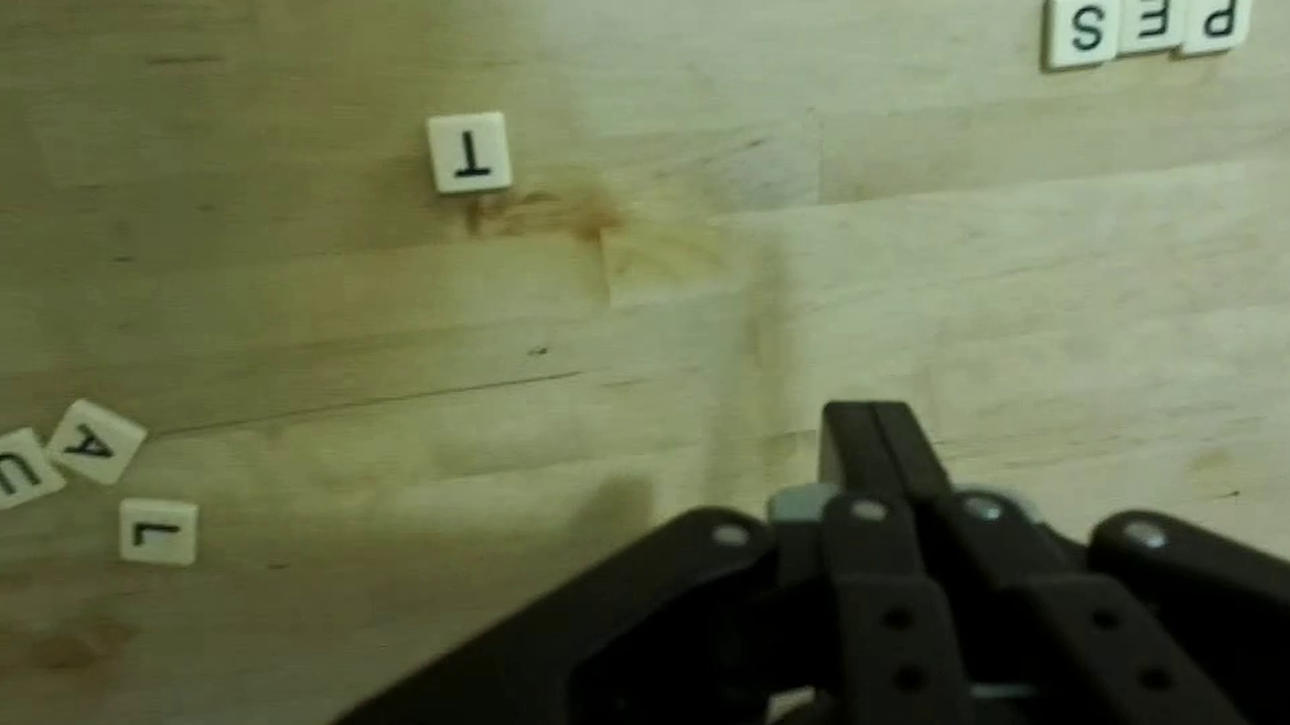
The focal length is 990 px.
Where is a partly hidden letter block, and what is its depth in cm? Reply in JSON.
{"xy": [160, 521], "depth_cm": 27.1}
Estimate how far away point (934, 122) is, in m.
0.27
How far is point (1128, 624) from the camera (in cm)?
9.6
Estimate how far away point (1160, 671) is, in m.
0.09
